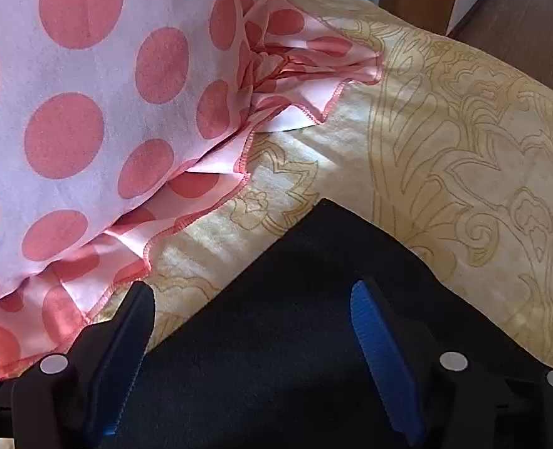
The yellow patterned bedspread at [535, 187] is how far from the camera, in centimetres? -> The yellow patterned bedspread at [535, 187] lies at roughly 17.6 cm from the camera.
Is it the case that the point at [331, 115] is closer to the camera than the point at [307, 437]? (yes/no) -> no
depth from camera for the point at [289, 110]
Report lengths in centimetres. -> The depth at the point at [289, 110] is 18.9 cm.
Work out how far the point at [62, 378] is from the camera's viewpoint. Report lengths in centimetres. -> The photo places the point at [62, 378] at a depth of 6.7 cm.
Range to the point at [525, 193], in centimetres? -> The point at [525, 193] appears at a camera distance of 17.4 cm.
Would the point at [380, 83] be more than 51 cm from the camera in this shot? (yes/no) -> no
